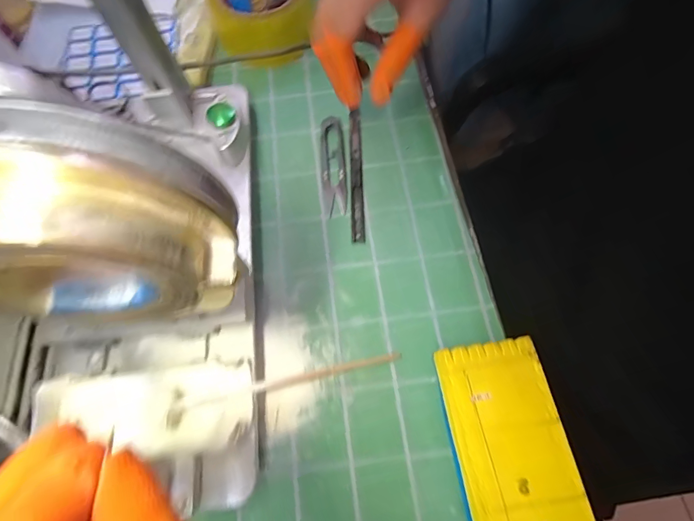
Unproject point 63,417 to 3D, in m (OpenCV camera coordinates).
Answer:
(-0.177, 0.098, 0.228)

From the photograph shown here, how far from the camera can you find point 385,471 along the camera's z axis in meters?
0.250

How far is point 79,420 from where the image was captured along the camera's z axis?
0.758ft

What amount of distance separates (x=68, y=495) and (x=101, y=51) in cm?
44.5

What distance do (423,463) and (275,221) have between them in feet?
0.715

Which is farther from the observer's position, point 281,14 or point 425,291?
point 281,14

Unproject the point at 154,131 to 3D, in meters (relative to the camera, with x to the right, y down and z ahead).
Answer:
(-0.170, -0.114, 0.326)

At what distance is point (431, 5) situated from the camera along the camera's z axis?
25.0cm

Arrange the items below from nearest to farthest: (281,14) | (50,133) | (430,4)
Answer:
1. (50,133)
2. (430,4)
3. (281,14)

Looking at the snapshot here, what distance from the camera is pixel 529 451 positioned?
0.762ft

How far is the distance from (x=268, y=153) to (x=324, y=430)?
0.247m

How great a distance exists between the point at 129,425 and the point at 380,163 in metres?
0.282

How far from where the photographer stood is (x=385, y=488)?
24.6cm

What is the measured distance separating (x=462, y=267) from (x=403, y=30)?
0.179 m

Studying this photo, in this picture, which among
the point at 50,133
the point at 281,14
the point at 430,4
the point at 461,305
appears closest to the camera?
the point at 50,133

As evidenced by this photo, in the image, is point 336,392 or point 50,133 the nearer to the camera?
point 50,133

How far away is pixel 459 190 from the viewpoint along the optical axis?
1.088 ft

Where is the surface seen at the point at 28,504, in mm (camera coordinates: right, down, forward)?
(-79, 60, 90)

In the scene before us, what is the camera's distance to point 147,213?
0.132m

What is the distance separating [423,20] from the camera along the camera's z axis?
0.837 ft

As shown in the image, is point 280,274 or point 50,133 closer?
point 50,133

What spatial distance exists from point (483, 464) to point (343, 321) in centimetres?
13.1

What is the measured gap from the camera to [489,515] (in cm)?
21.7
